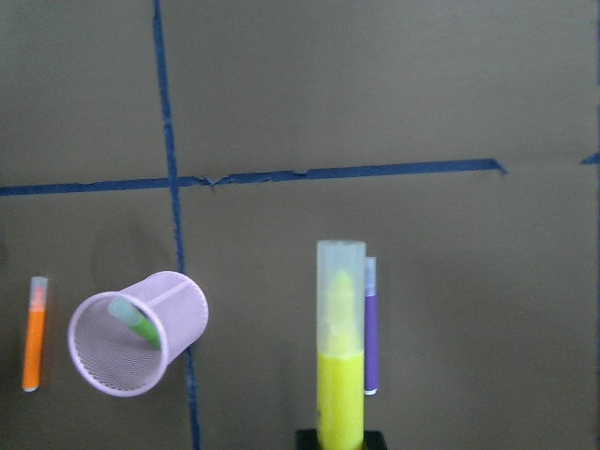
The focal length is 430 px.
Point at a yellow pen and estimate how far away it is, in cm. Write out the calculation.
Position in the image: (340, 258)
Edge pixels: (317, 345), (363, 345)
Size in pixels = 363 - 317 = 46 px
Actual size ≈ 1.4 cm
Depth = focal length × actual size / size in pixels = 430 × 1.4 / 46 = 13.1 cm
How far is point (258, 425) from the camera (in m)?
0.451
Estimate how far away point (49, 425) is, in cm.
50.0
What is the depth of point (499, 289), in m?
0.393
